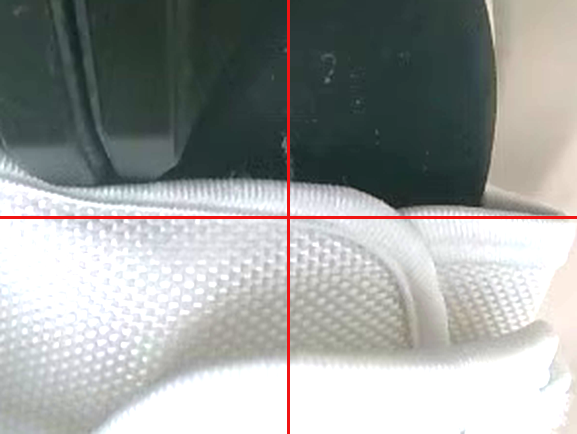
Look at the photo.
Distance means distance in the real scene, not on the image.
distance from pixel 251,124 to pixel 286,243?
Measured point to point, pixel 251,124 and pixel 286,243 are 1.6 centimeters apart.

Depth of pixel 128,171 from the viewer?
The z-distance from the camera to pixel 128,171 is 8.3 centimeters.

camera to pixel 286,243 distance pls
The distance between the camera and pixel 286,243 comes out to 9.9 centimeters.

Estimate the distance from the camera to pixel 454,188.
In this image, the depth of pixel 454,188 is roughly 12.2 centimeters.

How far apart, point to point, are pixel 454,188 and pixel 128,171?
Pixel 128,171 lies at a distance from pixel 454,188 of about 5.8 centimeters.

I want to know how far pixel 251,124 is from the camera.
The depth of pixel 251,124 is 9.9 centimeters.

